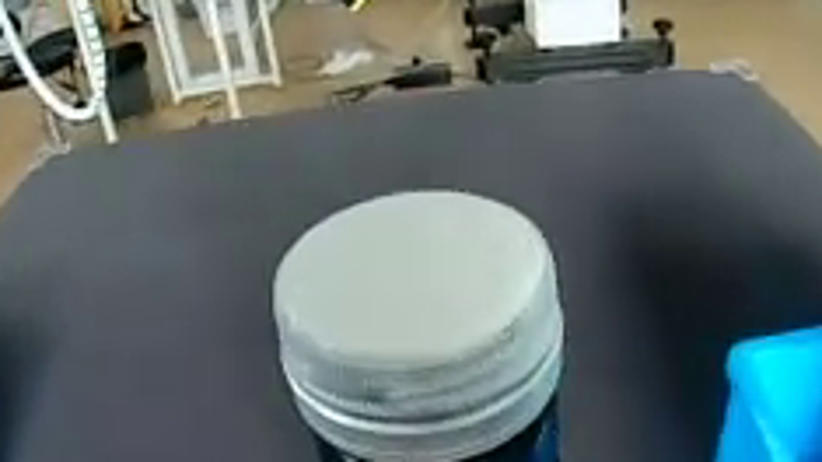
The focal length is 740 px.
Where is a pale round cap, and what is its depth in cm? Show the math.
Position in the image: (421, 313)
Edge pixels: (283, 348), (556, 309)
Size in the image = sqrt((556 - 283)^2 + (348 - 309)^2) = 276 px
Real size: about 3.6 cm
Depth = focal length * real size / size in the image = 740 * 3.6 / 276 = 9.7 cm
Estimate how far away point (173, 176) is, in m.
0.565
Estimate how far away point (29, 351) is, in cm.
40.0
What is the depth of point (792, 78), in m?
2.456
